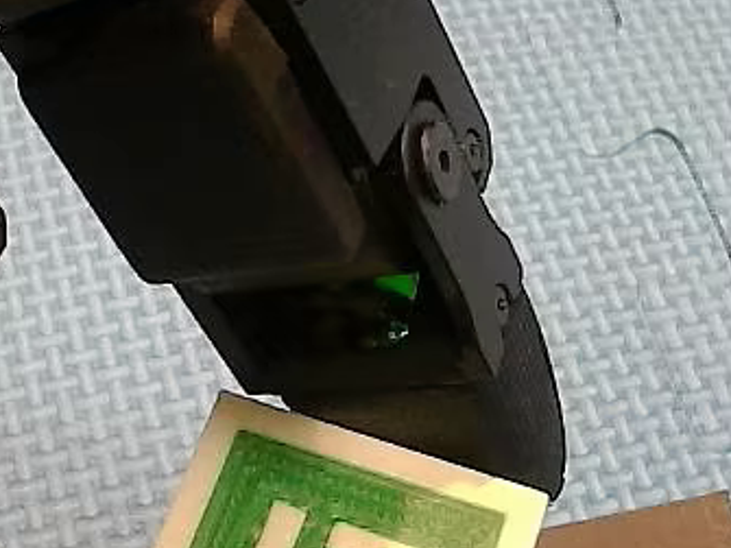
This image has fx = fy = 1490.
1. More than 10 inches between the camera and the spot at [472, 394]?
nope
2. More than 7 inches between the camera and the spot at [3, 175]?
yep
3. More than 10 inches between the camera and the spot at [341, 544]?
nope
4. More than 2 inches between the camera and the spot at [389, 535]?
yep
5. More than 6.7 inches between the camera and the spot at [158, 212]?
nope
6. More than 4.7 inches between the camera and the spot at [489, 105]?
yep
